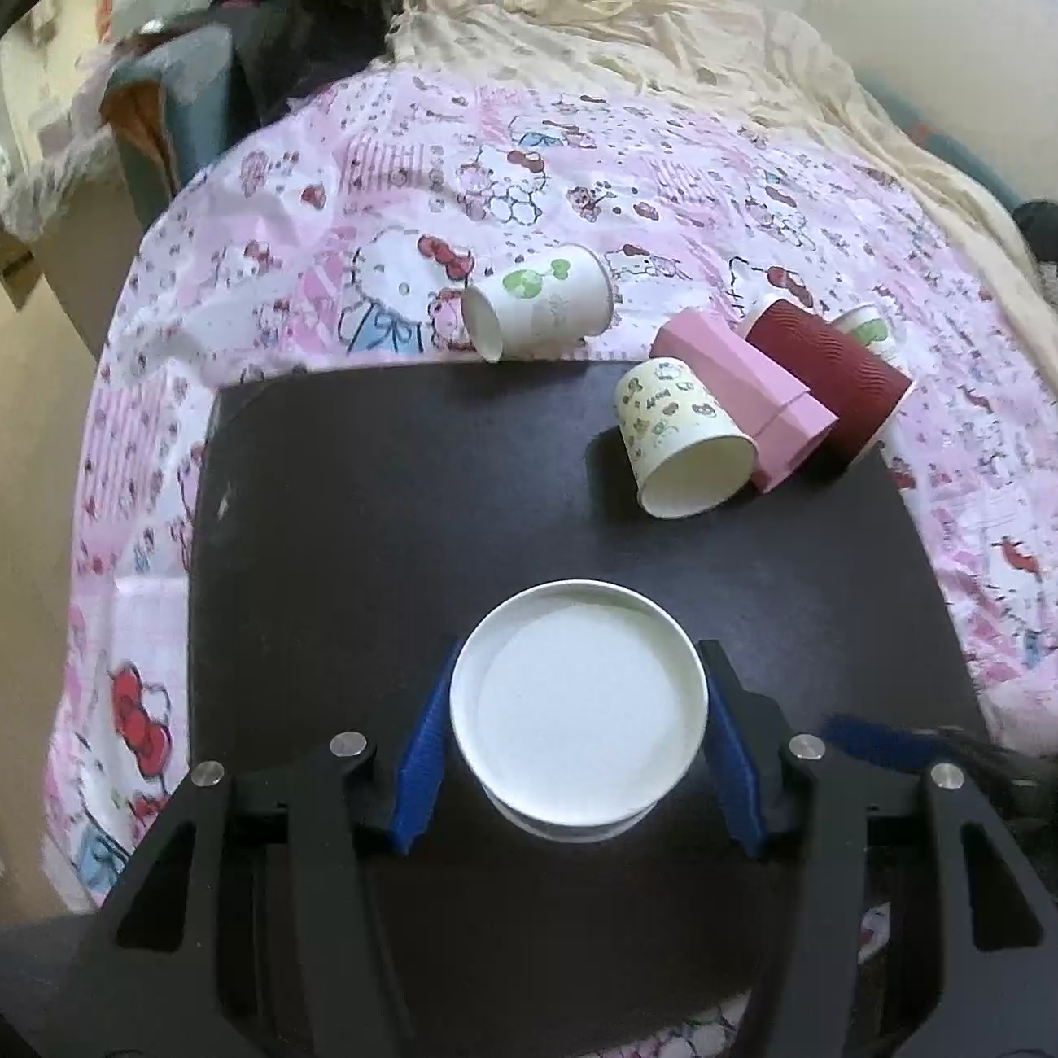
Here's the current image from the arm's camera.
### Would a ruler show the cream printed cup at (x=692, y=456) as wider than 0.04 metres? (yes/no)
Yes

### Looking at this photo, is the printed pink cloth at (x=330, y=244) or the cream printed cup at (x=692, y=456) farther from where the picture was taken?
The printed pink cloth

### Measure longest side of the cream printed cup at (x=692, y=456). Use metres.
0.091 metres

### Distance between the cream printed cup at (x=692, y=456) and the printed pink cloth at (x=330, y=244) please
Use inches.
12.7 inches

